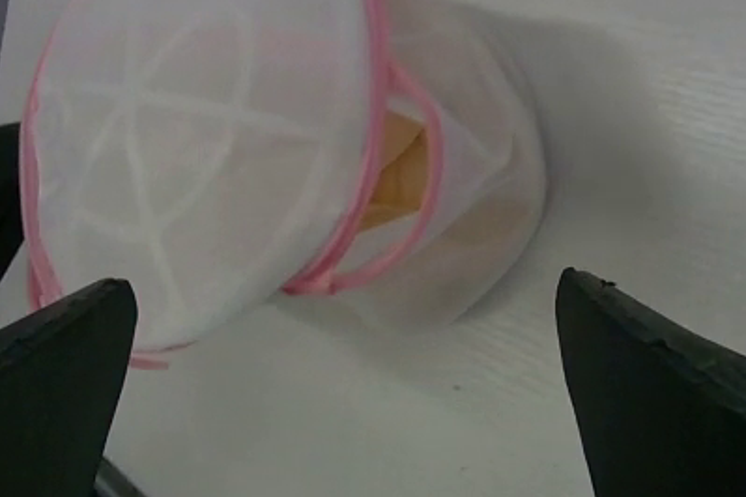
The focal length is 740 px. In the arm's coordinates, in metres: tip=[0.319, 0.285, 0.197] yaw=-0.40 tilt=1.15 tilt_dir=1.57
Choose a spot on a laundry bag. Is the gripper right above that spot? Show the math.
Laundry bag: at (257, 120)
Going straight down, the gripper lands at: (649, 286)
Error right in the image ≈ -0.053 m
Error up in the image ≈ 0.047 m
Image right, in the arm's axes = (cos(yaw), sin(yaw)) = (cos(-0.40), sin(-0.40)) = (0.921, -0.389)
Image up, in the arm's axes = (-sin(yaw), cos(yaw)) = (0.389, 0.921)
Move = error right × image right + error up × image up = -0.053 × (0.921, -0.389) + 0.047 × (0.389, 0.921) = (-0.031, 0.064) m
Goal = tip + move = (0.319, 0.285) + (-0.031, 0.064) = (0.288, 0.349) m
Distance to move = √((-0.031)² + 0.064²) = 0.071 m
Lined up (within 0.02 m)? 0.071 ≥ 0.02, so no
